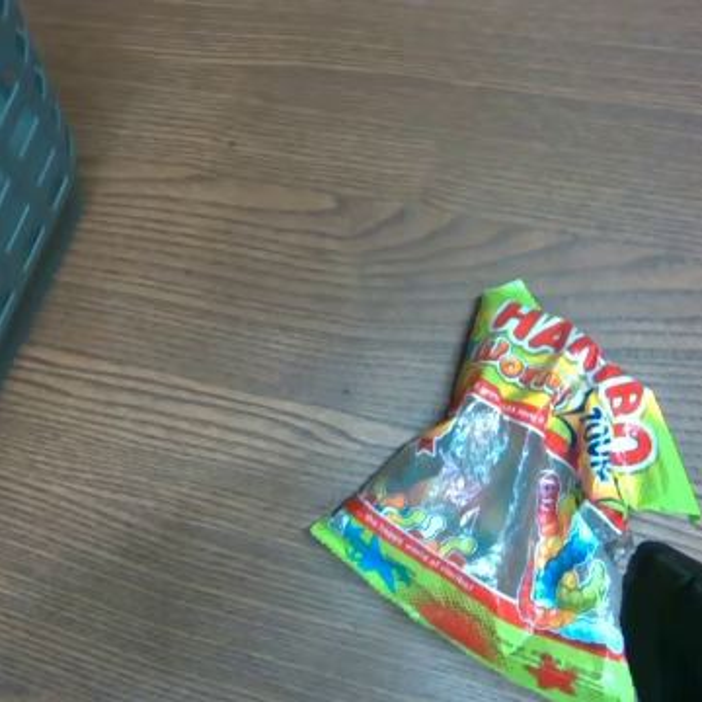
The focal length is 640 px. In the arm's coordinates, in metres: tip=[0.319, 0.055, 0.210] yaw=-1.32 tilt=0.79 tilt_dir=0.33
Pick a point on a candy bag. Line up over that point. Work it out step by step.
Candy bag: pixel (480, 529)
Going straight down, the gripper lands at: (313, 575)
Error right in the picture ≈ 0.071 m
Error up in the picture ≈ 0.019 m
Picture right, in the arm's axes = (cos(yaw), sin(yaw)) = (cos(-1.32), sin(-1.32)) = (0.248, -0.969)
Picture up, in the arm's axes = (-sin(yaw), cos(yaw)) = (0.969, 0.248)
Move = error right · picture right + error up · picture up = 0.071 · (0.248, -0.969) + 0.019 · (0.969, 0.248) = (0.036, -0.064) m
New position = tip + move = (0.319, 0.055) + (0.036, -0.064) = (0.355, -0.009) m
Distance to move = √(0.036² + (-0.064)²) = 0.073 m
Lined up to begin with (within 0.02 m)? 0.073 ≥ 0.02, so no
